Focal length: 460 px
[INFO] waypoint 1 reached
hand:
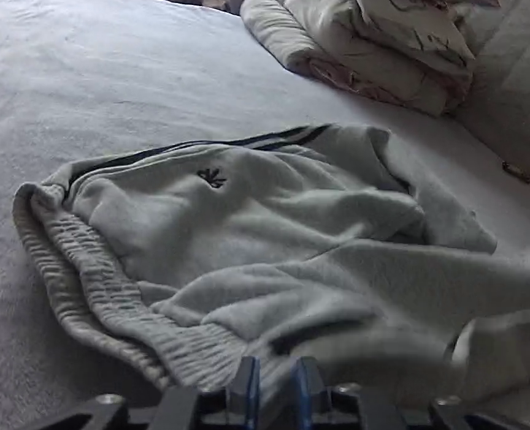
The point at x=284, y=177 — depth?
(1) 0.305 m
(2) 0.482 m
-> (2) 0.482 m
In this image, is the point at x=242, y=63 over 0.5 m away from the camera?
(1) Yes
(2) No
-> (1) Yes
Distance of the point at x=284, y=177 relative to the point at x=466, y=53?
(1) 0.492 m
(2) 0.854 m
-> (2) 0.854 m
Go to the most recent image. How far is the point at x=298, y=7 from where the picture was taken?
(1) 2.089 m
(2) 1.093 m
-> (2) 1.093 m
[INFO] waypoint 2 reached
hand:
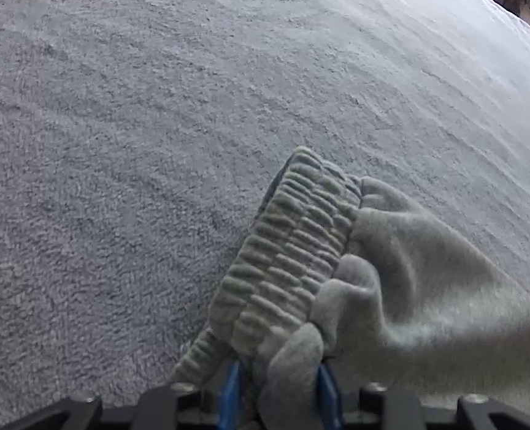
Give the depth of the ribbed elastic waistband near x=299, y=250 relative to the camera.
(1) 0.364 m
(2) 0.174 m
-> (2) 0.174 m
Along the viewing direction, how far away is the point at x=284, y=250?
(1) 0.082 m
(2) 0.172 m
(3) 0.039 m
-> (2) 0.172 m
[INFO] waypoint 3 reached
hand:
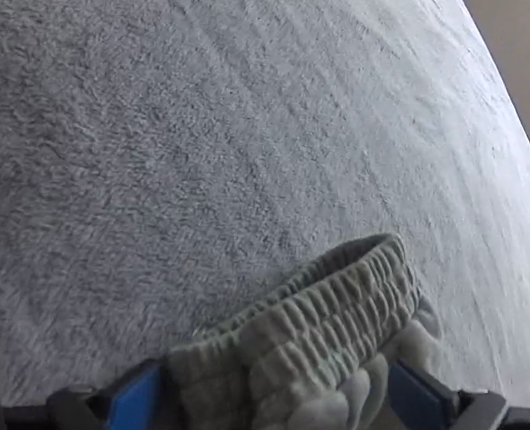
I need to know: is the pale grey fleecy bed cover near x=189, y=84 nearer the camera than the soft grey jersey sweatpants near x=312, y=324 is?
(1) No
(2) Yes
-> (1) No
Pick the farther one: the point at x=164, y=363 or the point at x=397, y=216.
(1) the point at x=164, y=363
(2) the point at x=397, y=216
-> (2) the point at x=397, y=216
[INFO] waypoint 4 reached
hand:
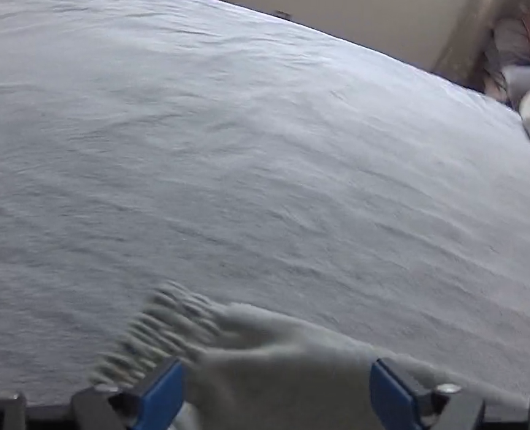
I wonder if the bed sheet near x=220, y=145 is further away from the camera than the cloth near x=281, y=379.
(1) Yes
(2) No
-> (1) Yes
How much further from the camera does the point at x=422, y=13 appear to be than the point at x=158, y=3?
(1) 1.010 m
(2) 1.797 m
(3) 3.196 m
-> (1) 1.010 m
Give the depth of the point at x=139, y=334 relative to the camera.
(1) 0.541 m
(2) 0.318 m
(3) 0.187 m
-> (3) 0.187 m
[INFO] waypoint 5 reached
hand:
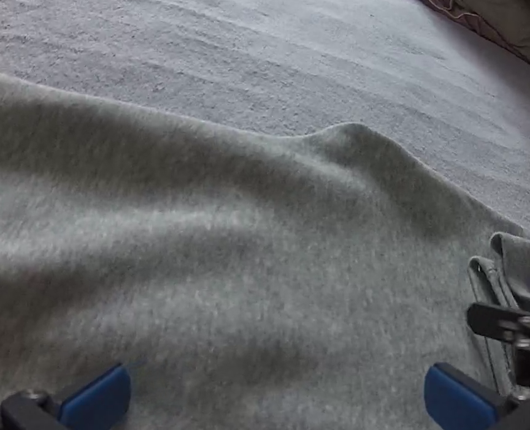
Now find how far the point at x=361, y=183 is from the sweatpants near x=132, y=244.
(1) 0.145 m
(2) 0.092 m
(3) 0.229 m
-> (1) 0.145 m
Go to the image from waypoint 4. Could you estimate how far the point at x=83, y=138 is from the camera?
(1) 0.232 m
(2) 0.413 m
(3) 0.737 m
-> (2) 0.413 m
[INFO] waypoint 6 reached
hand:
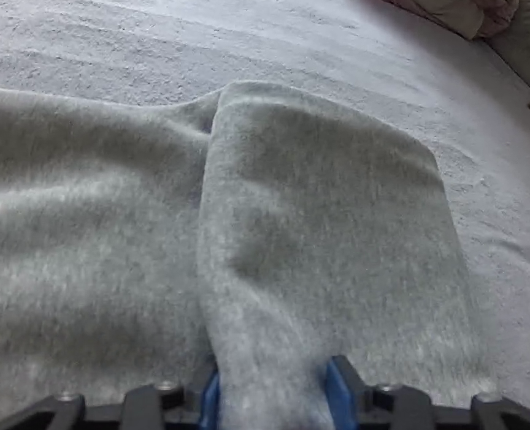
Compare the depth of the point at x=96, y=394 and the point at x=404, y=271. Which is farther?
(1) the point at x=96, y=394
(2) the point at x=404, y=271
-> (2) the point at x=404, y=271
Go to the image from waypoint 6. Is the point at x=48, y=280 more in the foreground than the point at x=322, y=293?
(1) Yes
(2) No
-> (1) Yes
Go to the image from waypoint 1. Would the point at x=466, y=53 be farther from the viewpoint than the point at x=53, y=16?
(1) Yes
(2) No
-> (1) Yes
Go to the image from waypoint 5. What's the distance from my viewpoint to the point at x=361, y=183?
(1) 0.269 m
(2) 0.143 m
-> (1) 0.269 m
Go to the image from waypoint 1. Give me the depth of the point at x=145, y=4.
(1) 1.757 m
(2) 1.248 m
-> (2) 1.248 m
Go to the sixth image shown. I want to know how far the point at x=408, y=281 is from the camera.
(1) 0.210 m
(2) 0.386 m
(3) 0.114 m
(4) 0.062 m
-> (1) 0.210 m
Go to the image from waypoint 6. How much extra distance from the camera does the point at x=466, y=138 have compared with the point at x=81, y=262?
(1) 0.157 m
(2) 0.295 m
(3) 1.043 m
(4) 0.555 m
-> (2) 0.295 m
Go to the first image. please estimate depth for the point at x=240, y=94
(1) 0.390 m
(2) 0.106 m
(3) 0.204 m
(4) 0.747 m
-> (4) 0.747 m
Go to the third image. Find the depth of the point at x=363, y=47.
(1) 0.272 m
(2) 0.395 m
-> (2) 0.395 m
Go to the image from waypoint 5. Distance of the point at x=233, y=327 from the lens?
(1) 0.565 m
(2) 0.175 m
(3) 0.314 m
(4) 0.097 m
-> (2) 0.175 m
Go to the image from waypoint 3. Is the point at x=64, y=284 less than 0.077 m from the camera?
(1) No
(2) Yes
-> (1) No
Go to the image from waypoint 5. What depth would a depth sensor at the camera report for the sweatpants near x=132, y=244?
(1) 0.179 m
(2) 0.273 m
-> (1) 0.179 m
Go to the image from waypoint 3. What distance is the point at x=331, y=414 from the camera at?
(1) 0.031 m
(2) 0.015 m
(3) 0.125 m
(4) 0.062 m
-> (3) 0.125 m
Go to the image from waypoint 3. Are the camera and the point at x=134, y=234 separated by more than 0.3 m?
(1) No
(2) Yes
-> (1) No
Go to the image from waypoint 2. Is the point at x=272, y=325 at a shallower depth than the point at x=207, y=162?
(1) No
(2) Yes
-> (2) Yes
